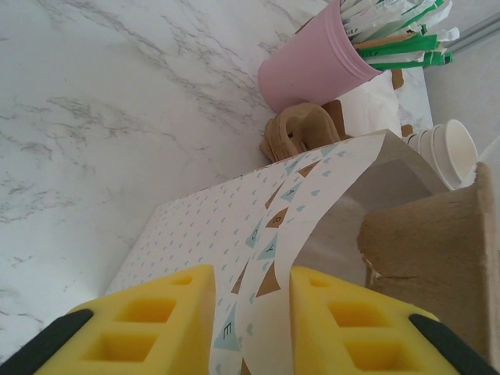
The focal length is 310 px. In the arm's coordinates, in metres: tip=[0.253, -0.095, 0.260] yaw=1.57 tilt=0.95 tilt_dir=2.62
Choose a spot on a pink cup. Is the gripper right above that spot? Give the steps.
Pink cup: pixel (312, 66)
Spot straight below the gripper: (105, 274)
Gap right in the image ~ 0.190 m
Gap up in the image ~ 0.255 m
Image right, in the arm's axes = (cos(yaw), sin(yaw)) = (cos(1.57), sin(1.57)) = (0.001, 1.000)
Image up, in the arm's axes = (-sin(yaw), cos(yaw)) = (-1.000, 0.001)
Move = gap right * image right + gap up * image up = 0.190 * (0.001, 1.000) + 0.255 * (-1.000, 0.001) = (-0.255, 0.190) m
Goal = tip + move = (0.253, -0.095) + (-0.255, 0.190) = (-0.002, 0.095) m
Length of the move = sqrt((-0.255)**2 + 0.190**2) = 0.318 m
Lined up (within 0.02 m)? 0.318 >= 0.02, so no
